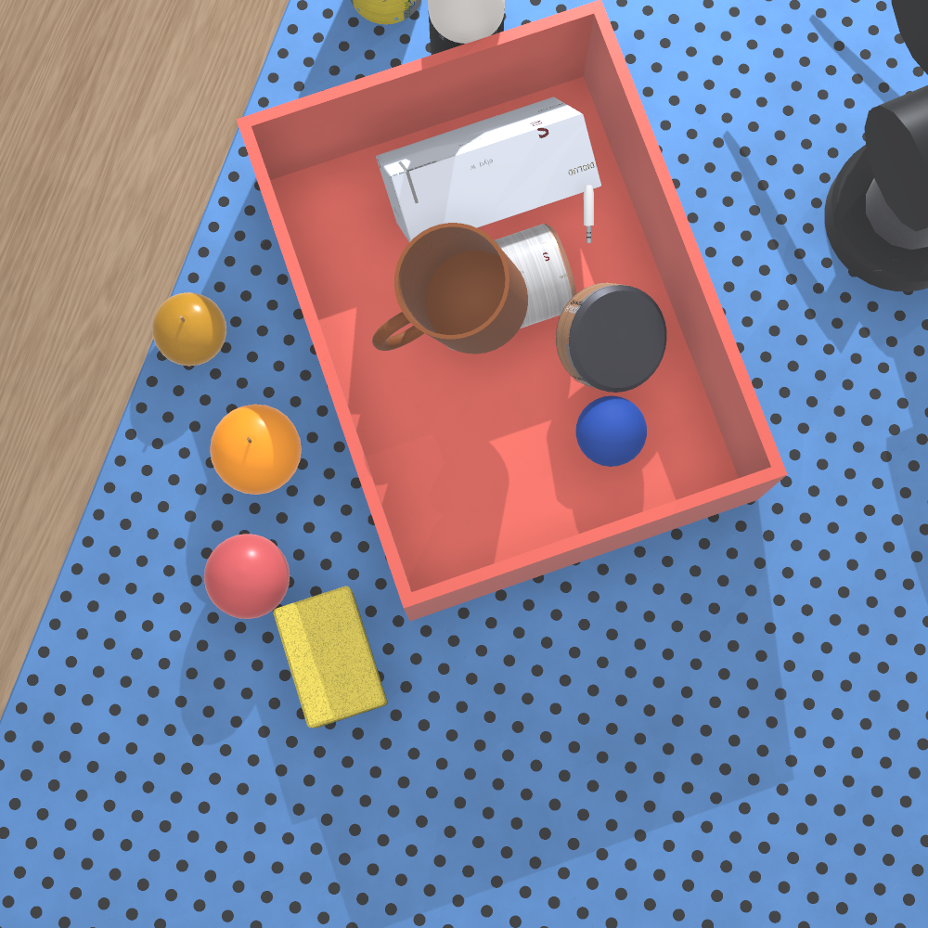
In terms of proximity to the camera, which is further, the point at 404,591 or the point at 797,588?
the point at 797,588

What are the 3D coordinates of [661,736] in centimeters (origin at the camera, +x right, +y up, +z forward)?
(15.6, -21.6, 124.2)

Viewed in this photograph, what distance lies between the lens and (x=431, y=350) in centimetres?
129.5

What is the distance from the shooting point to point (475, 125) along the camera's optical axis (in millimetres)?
1286

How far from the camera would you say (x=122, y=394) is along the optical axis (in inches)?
85.17

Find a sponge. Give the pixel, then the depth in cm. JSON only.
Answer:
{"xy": [329, 657], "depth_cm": 121.4}

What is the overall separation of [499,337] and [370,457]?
0.170m

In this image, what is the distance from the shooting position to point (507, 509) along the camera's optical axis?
4.171 ft

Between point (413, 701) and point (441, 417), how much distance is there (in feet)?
0.760

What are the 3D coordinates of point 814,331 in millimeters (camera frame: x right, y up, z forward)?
(291, 110, 1300)

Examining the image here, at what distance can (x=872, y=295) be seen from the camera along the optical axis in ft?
4.282

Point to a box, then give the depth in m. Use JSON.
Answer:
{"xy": [490, 168], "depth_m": 1.214}

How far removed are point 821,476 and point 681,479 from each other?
0.377 ft

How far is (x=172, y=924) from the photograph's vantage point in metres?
1.217

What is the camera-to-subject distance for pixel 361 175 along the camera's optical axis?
1.323m

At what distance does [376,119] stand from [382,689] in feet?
1.511

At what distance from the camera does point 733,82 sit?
1.339 m
